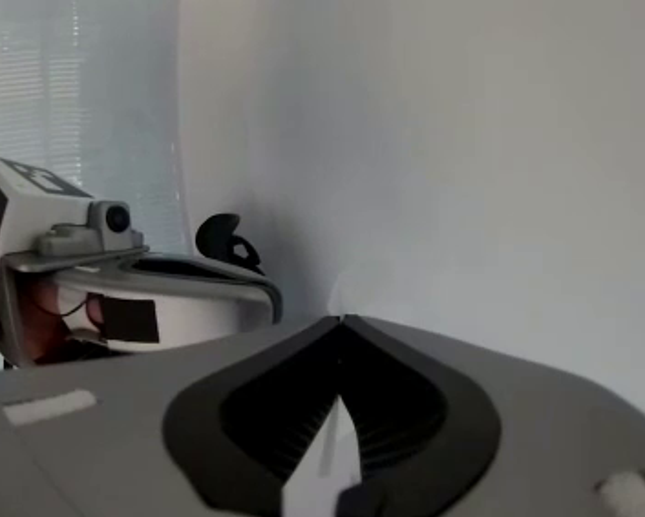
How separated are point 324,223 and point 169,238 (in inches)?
29.02

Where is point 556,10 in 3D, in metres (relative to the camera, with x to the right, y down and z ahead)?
(0.291, -0.281, 0.175)

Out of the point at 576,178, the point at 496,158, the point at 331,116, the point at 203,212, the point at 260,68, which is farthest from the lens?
the point at 203,212

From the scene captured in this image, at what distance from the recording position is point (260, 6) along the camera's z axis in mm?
793

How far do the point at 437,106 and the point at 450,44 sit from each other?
10.6 cm

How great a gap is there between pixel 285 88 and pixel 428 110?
1.869 feet

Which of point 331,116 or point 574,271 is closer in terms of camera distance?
point 574,271

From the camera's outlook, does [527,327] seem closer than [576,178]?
No

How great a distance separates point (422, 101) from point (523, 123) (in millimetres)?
186

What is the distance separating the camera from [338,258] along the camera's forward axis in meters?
0.77

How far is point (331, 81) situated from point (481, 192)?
1.536ft

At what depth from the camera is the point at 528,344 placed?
15.23 inches

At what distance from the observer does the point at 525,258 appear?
35.5 cm

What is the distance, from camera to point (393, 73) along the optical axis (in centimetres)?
43.4

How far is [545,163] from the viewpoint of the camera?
281 mm

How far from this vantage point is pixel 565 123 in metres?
0.24

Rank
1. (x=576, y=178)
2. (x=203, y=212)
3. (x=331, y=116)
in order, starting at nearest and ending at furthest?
1. (x=576, y=178)
2. (x=331, y=116)
3. (x=203, y=212)

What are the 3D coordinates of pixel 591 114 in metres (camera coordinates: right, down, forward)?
(0.318, -0.147, 0.207)

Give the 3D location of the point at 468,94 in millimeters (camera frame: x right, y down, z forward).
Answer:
(225, -240, 333)

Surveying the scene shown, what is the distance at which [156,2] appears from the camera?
0.76 meters

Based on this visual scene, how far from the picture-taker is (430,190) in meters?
0.46

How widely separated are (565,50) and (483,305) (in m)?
0.41

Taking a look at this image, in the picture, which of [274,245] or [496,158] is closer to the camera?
[496,158]
